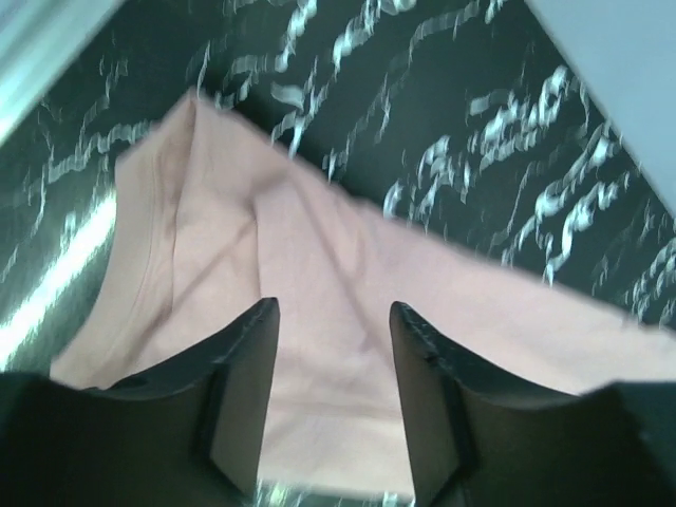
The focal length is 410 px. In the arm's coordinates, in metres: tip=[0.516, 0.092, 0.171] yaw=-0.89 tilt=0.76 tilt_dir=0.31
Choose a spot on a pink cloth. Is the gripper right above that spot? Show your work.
Pink cloth: pixel (228, 224)
Spot straight below the gripper: (268, 250)
Gap right in the picture ~ -0.025 m
Gap up in the picture ~ 0.018 m
Picture right, in the arm's axes = (cos(yaw), sin(yaw)) = (cos(-0.89), sin(-0.89)) = (0.629, -0.777)
Picture up, in the arm's axes = (-sin(yaw), cos(yaw)) = (0.777, 0.629)
Move = gap right * picture right + gap up * picture up = -0.025 * (0.629, -0.777) + 0.018 * (0.777, 0.629) = (-0.002, 0.031) m
Target = tip + move = (0.516, 0.092) + (-0.002, 0.031) = (0.514, 0.123) m
Distance to move = sqrt((-0.002)**2 + 0.031**2) = 0.031 m
Lined up (within 0.02 m)? 0.031 >= 0.02, so no
